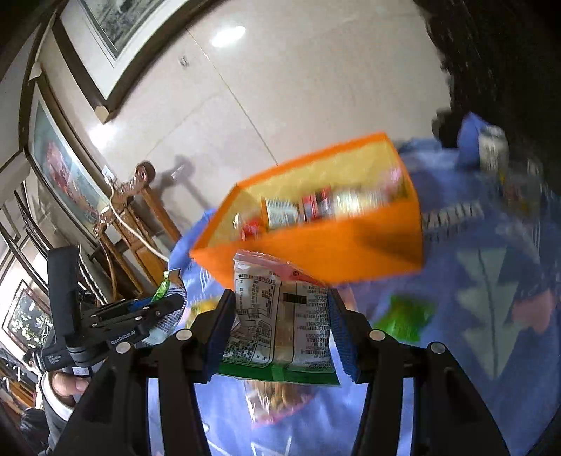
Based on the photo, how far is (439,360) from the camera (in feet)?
0.17

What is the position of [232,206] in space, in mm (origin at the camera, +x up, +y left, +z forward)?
(68, 103, 444)

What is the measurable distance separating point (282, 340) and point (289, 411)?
0.460 ft

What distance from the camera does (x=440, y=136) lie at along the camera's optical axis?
29.0 cm

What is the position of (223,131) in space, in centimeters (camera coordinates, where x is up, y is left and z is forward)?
(27.2, 14.8, 48.3)

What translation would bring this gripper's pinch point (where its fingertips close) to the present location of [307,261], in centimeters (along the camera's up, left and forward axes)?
(0.9, -3.1, 13.6)

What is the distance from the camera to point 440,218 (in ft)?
0.87

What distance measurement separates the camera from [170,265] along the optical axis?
1.800 feet

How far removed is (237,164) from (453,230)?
20.26 inches

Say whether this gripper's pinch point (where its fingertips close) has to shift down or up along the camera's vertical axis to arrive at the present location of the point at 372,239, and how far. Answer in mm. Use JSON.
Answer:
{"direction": "up", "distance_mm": 36}

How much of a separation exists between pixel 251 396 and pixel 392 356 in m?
0.21

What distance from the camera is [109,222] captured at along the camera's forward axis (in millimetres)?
671

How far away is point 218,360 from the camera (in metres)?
0.08

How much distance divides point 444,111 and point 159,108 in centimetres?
68.6

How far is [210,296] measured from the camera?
421mm

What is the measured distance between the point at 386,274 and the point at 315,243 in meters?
0.10

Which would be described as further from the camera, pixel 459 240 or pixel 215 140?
pixel 215 140

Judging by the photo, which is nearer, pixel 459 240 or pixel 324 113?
pixel 459 240

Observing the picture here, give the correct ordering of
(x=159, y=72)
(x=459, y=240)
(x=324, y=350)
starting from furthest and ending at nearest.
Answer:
(x=159, y=72) > (x=459, y=240) > (x=324, y=350)

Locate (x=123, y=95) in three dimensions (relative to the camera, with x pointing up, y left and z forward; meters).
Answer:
(0.436, 0.480, 0.410)

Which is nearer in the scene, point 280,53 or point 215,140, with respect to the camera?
point 280,53

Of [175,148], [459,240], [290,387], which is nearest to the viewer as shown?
[290,387]

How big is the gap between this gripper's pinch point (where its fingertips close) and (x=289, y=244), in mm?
125

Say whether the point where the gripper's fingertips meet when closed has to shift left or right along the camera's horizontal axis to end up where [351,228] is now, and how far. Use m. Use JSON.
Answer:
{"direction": "right", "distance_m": 0.070}

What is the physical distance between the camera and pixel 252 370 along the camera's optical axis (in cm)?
9.5

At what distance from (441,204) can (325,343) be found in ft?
1.01

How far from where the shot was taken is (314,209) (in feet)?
1.21
